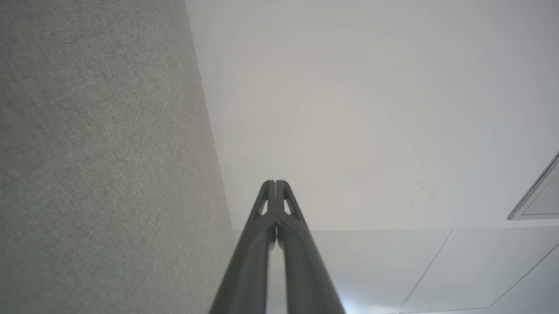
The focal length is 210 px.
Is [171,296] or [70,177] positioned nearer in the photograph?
[70,177]

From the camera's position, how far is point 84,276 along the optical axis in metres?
0.140

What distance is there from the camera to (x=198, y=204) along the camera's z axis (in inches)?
12.70

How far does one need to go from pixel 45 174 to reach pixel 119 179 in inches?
2.16

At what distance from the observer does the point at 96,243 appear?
0.150 m

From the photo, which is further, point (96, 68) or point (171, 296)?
point (171, 296)

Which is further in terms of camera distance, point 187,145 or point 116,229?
point 187,145

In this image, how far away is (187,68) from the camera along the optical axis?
0.299 meters

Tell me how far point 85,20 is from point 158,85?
0.287 feet

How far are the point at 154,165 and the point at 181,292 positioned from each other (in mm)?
172

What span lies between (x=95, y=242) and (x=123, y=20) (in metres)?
0.179

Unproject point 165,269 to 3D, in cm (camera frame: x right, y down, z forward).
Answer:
(-12.2, 13.1, 23.2)

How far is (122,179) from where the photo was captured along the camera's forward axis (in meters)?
0.174

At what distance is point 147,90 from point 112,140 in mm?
66

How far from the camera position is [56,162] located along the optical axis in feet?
0.403

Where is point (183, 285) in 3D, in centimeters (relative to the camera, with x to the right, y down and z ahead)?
(-11.9, 17.3, 26.9)

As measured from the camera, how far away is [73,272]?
13.3 centimetres

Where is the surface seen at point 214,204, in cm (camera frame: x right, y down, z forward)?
(-11.8, 10.1, 40.3)

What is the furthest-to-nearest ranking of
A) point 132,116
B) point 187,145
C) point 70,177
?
point 187,145 > point 132,116 > point 70,177

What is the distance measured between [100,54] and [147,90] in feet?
0.181

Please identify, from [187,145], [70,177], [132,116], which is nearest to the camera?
[70,177]

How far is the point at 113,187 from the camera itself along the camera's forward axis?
6.47 inches

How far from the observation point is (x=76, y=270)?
0.135 m
